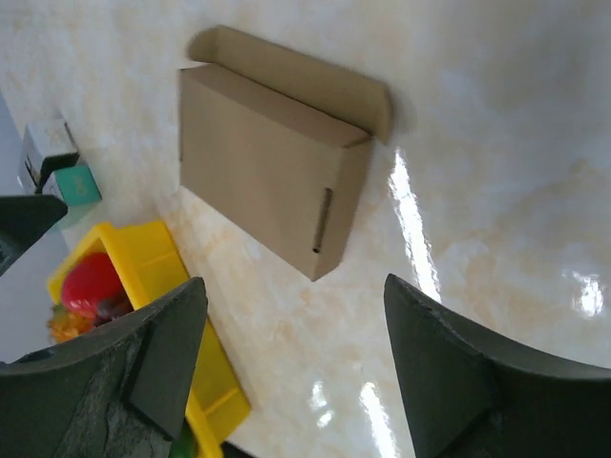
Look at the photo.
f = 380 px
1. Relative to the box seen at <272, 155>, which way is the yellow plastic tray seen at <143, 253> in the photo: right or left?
left
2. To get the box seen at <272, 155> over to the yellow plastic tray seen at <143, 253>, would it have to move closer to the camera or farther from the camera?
farther
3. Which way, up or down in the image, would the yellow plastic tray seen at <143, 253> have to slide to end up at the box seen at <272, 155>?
up
